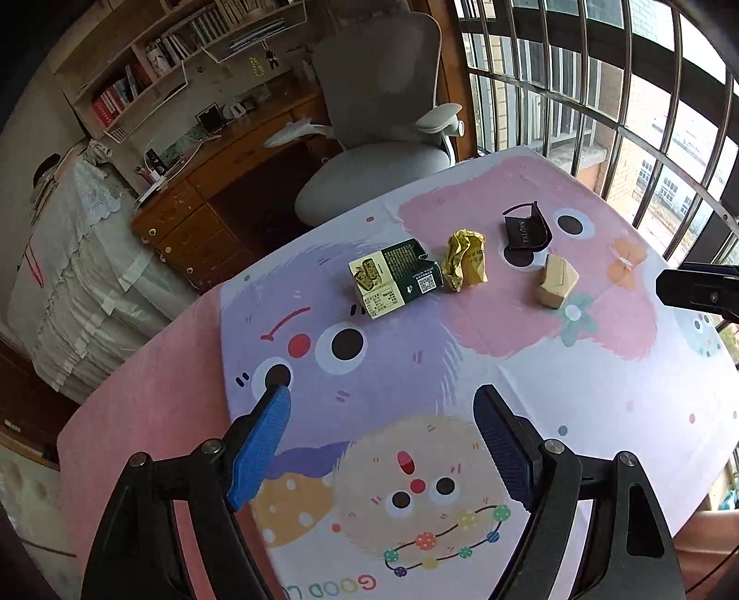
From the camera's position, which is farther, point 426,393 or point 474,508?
point 426,393

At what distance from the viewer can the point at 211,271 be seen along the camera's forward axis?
5.409ft

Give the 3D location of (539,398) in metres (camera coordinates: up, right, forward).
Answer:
(-0.108, 0.206, 0.293)

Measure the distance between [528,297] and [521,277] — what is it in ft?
0.119

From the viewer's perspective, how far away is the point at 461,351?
35.6 centimetres

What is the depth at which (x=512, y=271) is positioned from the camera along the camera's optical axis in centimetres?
38.7

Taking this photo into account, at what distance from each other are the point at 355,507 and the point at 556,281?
400mm

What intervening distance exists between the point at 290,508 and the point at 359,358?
0.797ft

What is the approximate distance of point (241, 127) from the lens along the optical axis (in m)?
1.116

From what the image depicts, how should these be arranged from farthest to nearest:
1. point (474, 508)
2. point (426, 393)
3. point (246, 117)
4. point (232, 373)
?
point (246, 117) > point (232, 373) > point (426, 393) > point (474, 508)

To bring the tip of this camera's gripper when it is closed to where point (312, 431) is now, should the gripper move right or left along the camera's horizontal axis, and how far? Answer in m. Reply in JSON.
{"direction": "left", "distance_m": 0.082}

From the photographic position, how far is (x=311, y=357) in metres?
0.425

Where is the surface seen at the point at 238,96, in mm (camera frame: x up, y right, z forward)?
(1302, -805, 1213)

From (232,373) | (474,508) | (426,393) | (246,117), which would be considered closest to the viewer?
(474,508)

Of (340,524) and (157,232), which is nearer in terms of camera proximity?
(340,524)

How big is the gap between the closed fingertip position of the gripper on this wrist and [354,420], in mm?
252

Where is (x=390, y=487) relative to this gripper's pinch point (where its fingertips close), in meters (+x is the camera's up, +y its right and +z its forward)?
(-0.181, 0.024, 0.168)

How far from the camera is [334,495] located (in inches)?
12.23

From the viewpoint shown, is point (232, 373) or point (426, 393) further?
point (232, 373)

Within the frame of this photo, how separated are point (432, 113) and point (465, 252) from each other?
0.573m

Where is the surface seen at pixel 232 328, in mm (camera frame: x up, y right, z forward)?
(-35, -273, 512)

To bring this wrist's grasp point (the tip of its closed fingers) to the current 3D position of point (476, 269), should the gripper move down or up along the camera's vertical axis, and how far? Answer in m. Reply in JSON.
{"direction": "up", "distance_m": 0.093}

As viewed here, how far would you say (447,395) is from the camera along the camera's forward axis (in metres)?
0.335

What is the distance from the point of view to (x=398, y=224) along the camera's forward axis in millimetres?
502

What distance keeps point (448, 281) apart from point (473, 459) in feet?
0.811

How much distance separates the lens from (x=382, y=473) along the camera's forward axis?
1.017 ft

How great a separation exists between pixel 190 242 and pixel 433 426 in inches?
66.67
